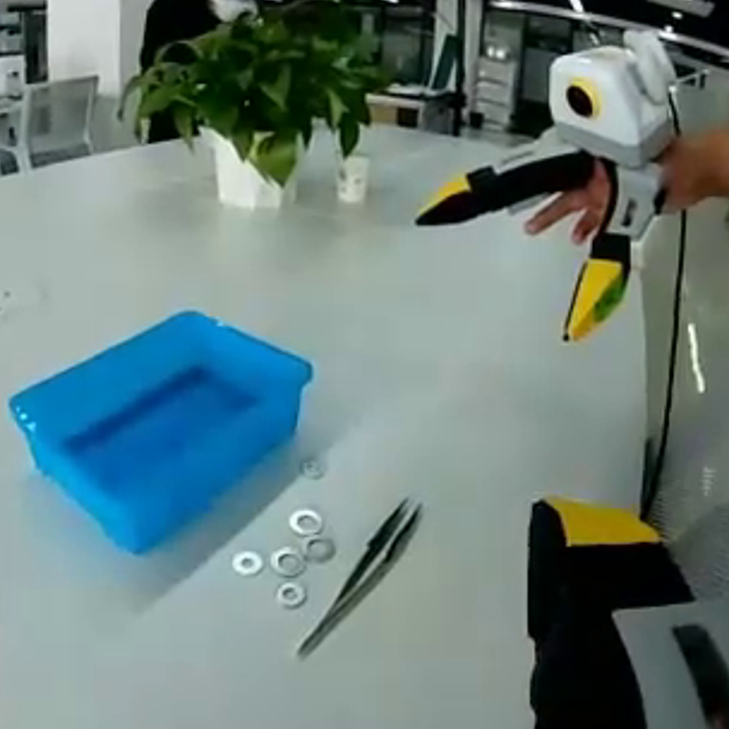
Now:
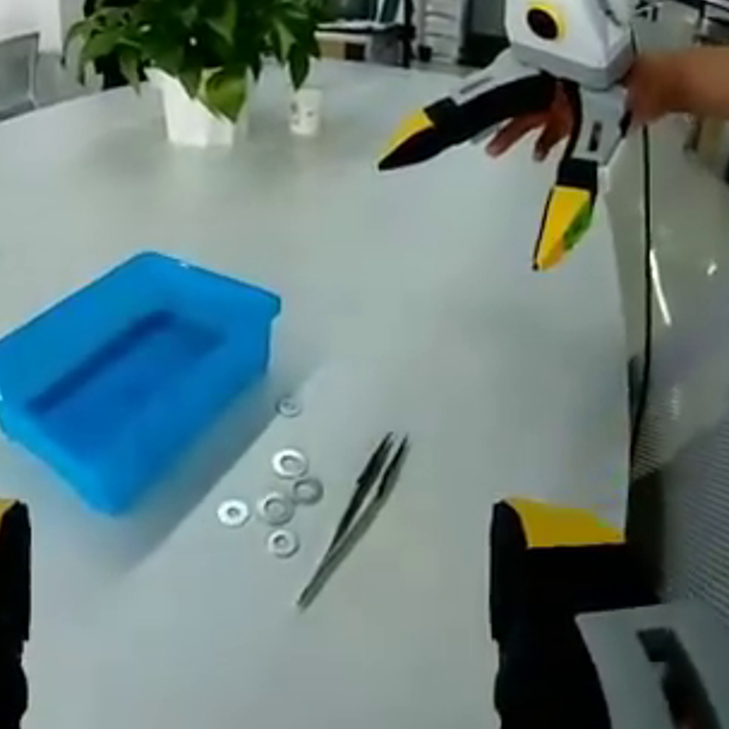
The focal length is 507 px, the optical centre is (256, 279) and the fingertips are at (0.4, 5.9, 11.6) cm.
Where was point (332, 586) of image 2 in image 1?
[334, 638]
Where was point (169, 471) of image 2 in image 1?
[194, 519]
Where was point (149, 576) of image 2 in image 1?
[165, 614]
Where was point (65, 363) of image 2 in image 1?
[104, 408]
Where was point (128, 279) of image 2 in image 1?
[170, 335]
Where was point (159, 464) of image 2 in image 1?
[185, 511]
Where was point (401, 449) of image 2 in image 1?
[414, 516]
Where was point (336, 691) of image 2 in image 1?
out of view
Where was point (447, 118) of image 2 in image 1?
[486, 186]
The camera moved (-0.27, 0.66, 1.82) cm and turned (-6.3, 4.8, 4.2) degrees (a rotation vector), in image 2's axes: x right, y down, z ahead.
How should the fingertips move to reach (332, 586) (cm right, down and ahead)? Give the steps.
In image 1: (334, 638)
Lens distortion: too large to triangulate
Depth: about 20.5 cm
Right of the camera: about 3.6 cm
Down from the camera: about 14.5 cm
From the fingertips = (right, down, depth) - fingertips = (3.6, 14.5, 20.5) - (0.4, 5.9, 11.6) = (3.2, 8.6, 8.9) cm
Between the fingers? no
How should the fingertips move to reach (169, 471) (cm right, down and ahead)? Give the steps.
In image 1: (194, 519)
Lens distortion: too large to triangulate
Depth: about 26.5 cm
Right of the camera: about -4.9 cm
Down from the camera: about 10.7 cm
From the fingertips = (right, down, depth) - fingertips = (-4.9, 10.7, 26.5) - (0.4, 5.9, 11.6) = (-5.3, 4.8, 14.9) cm
Between the fingers? no
